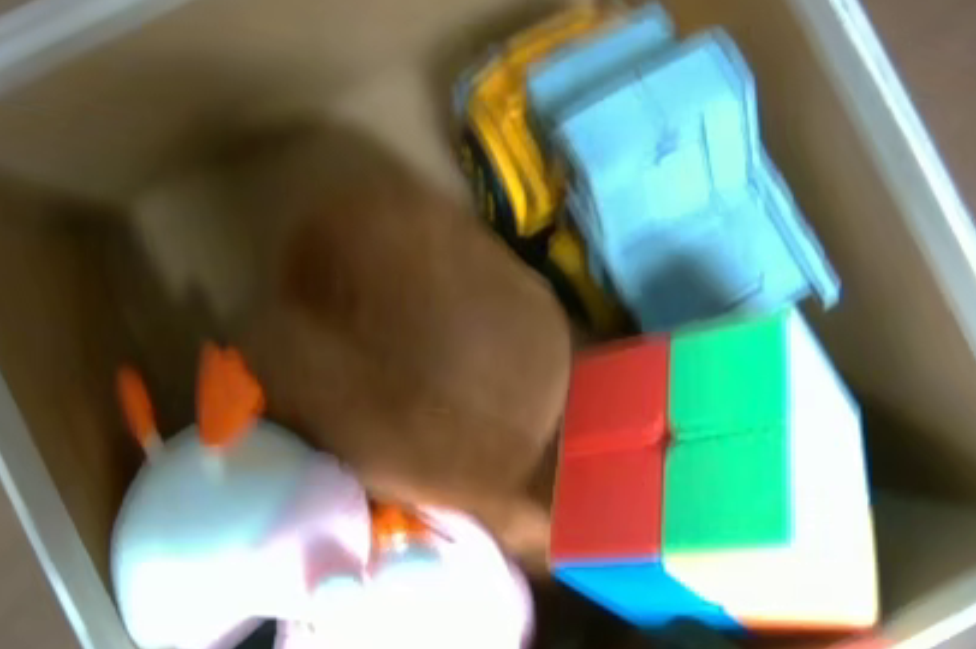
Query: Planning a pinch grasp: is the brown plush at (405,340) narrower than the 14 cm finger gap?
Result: Yes
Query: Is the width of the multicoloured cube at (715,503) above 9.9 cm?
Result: No
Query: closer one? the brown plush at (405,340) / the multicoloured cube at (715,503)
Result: The multicoloured cube
